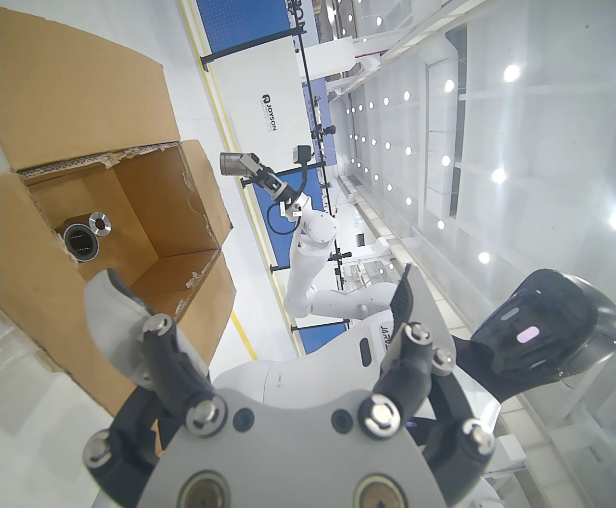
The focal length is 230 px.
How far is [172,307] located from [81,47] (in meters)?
0.325

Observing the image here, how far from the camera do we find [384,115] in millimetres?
6954

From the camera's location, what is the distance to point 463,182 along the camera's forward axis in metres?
4.924

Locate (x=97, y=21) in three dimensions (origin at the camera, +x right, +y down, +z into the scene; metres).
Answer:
(-1.084, -1.298, 1.090)

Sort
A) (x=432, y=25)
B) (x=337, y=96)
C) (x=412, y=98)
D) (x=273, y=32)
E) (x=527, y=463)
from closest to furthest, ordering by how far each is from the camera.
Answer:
(x=273, y=32), (x=527, y=463), (x=432, y=25), (x=412, y=98), (x=337, y=96)

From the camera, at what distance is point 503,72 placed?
3512 millimetres

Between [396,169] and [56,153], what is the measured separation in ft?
26.392

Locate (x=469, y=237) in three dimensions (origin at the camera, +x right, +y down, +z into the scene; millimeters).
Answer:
(3955, -465, 5075)

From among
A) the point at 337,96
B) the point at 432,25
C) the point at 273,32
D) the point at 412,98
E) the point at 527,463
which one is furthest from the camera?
the point at 337,96

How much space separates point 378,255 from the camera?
282.61 inches

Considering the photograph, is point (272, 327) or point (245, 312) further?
point (272, 327)

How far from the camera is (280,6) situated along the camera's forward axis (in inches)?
84.71

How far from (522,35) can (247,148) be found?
182.21 inches

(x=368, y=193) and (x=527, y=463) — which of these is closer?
(x=527, y=463)

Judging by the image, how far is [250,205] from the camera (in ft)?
11.004

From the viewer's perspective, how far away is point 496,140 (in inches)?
157.65

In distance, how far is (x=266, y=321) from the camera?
331.2 cm

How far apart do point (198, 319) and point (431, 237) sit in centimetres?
712.3

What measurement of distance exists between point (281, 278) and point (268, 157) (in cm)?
197.7

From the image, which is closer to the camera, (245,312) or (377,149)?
(245,312)

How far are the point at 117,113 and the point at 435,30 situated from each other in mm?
6653

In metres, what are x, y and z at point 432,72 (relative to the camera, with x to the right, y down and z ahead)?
(3.152, -4.242, 4.969)

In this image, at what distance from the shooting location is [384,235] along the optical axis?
7413mm
